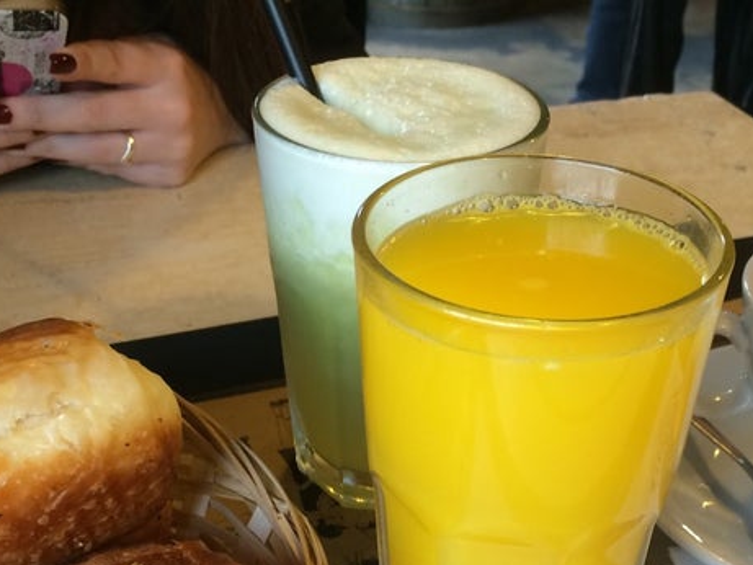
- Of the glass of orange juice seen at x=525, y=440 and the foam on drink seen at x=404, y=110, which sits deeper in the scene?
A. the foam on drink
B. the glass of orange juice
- A. the foam on drink
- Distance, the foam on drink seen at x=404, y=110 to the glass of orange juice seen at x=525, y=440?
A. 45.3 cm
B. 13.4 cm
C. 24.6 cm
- B. 13.4 cm
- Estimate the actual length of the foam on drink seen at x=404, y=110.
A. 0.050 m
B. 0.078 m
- B. 0.078 m
